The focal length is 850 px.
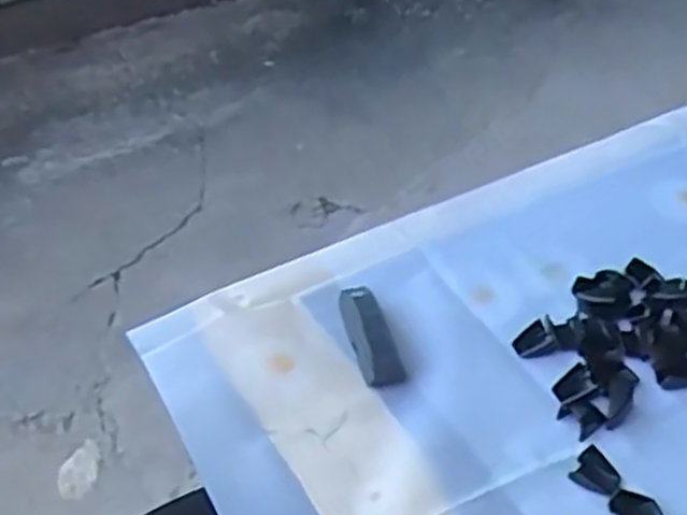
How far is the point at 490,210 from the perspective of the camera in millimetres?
576

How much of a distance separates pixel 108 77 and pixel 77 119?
0.15 m

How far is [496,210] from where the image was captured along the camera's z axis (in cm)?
57.6

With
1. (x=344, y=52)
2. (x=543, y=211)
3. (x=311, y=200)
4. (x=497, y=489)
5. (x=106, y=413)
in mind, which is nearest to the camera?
(x=497, y=489)

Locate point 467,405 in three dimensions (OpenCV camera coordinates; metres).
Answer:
(0.066, 0.079, 0.450)

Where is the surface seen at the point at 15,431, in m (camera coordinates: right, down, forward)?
(-0.395, 0.212, 1.061)

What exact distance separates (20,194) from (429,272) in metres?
1.05

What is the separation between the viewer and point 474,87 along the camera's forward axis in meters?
1.56

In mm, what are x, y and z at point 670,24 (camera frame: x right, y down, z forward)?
(654, -466, 1688)

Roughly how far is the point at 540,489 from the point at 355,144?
1074mm

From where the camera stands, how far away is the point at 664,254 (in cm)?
53.6

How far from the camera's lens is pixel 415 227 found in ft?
1.87

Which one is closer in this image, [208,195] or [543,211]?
[543,211]

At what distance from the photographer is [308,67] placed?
156.2 cm

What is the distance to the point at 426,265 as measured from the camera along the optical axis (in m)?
0.54

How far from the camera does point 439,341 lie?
0.49m

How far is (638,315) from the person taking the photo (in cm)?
48.8

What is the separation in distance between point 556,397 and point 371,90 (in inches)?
42.93

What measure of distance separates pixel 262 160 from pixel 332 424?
101.7 cm

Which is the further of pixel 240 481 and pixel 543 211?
pixel 543 211

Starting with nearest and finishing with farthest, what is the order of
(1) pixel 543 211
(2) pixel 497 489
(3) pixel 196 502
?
(2) pixel 497 489
(3) pixel 196 502
(1) pixel 543 211

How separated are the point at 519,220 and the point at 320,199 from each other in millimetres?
834

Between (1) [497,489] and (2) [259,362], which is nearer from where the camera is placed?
(1) [497,489]
